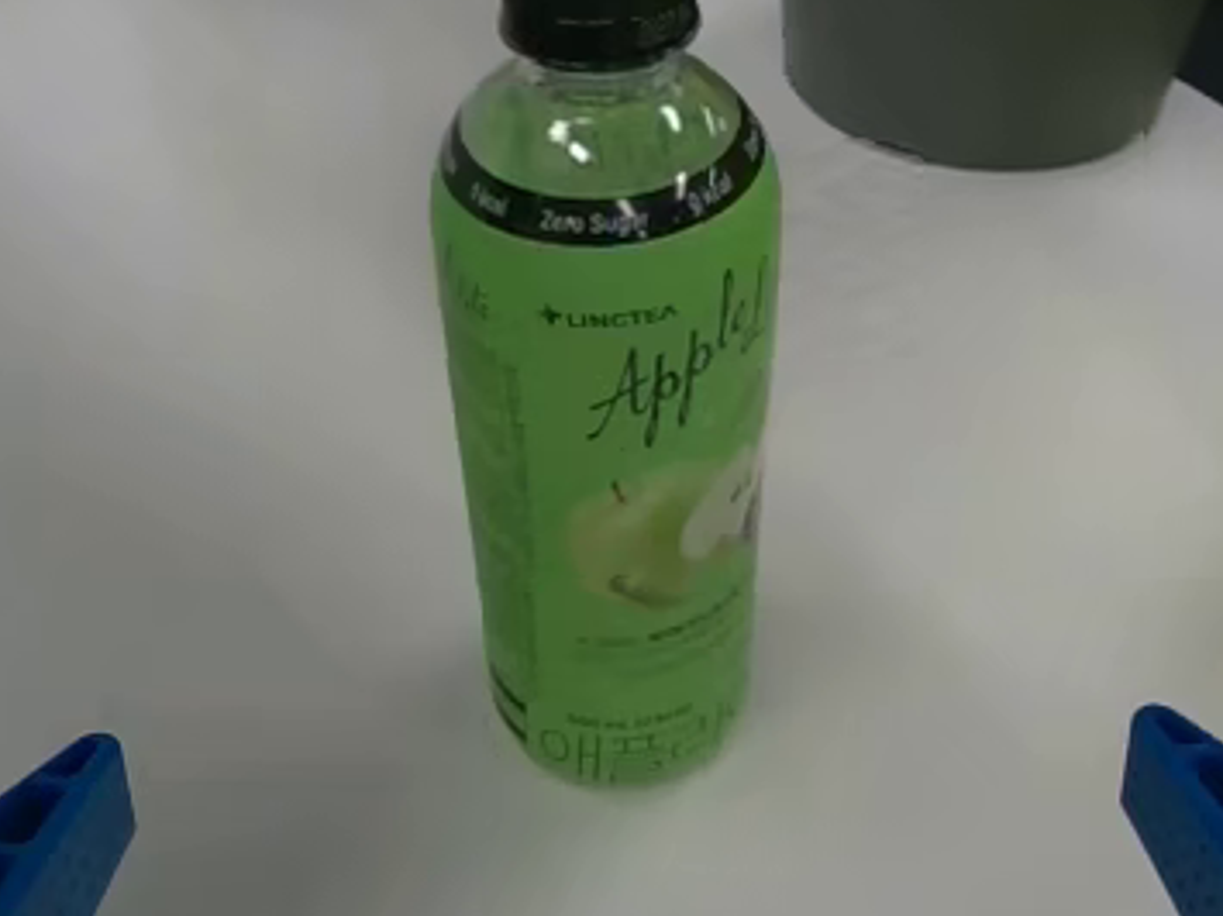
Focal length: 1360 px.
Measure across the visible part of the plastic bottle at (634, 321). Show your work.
True size ≈ 5.9 cm
Opposite edges: (446, 321), (773, 321)
Size in pixels = 773 − 446 = 327 px
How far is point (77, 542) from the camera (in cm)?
37.5
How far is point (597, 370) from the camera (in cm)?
23.0
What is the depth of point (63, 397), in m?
0.42
